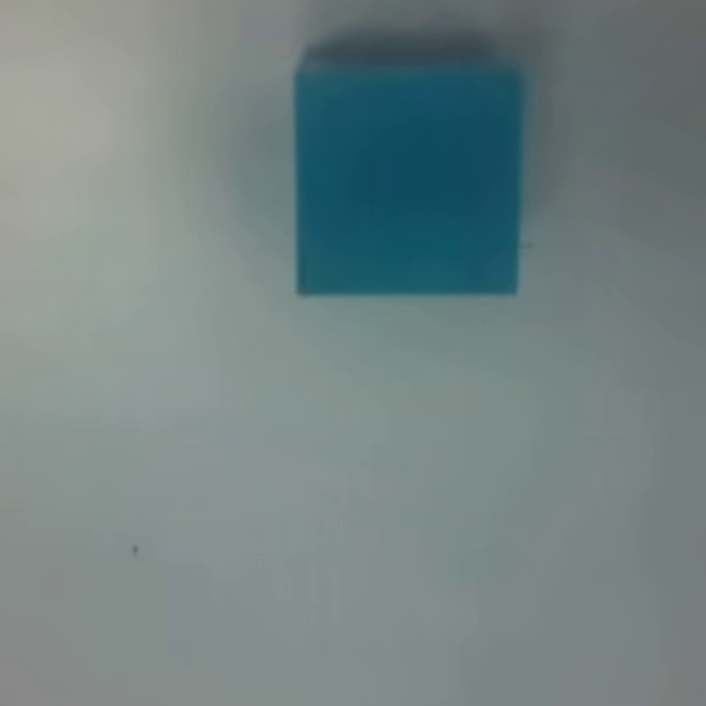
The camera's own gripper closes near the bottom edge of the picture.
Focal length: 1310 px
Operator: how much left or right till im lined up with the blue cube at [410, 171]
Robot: 1.5 centimeters to the right
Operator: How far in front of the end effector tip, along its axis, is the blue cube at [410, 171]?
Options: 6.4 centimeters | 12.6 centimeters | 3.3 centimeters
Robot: 12.6 centimeters
